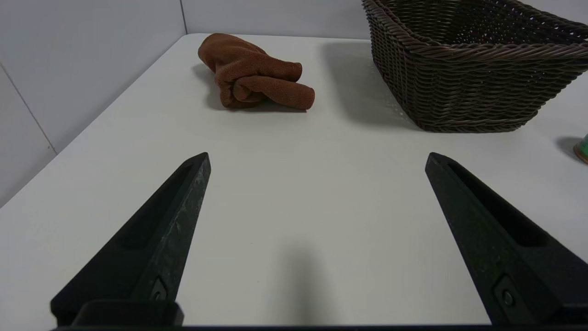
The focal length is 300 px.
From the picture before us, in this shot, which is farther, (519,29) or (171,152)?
(519,29)

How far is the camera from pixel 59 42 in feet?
0.972

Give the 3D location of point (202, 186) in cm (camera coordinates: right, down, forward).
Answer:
(-3.3, 0.9, 11.1)

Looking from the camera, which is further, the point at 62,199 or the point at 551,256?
the point at 62,199

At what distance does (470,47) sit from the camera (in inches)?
9.99

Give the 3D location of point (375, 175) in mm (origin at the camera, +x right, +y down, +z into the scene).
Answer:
(79, 11, 279)

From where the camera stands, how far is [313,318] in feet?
0.590

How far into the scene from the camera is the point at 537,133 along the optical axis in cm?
33.7

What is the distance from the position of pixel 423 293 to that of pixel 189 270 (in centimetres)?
15.7

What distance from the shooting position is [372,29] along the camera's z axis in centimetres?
43.9

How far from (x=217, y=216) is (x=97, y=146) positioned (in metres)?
0.165

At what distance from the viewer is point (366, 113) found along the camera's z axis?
365mm

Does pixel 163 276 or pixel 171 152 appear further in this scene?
pixel 171 152

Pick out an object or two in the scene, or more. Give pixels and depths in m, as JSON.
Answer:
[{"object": "dark woven wicker basket", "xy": [468, 87], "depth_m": 0.281}, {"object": "folded brown terry towel", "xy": [255, 73], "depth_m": 0.330}]

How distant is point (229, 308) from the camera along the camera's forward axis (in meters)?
0.183

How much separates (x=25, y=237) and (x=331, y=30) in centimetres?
57.2

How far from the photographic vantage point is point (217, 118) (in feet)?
1.148

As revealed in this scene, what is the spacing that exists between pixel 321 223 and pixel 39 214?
8.80 inches
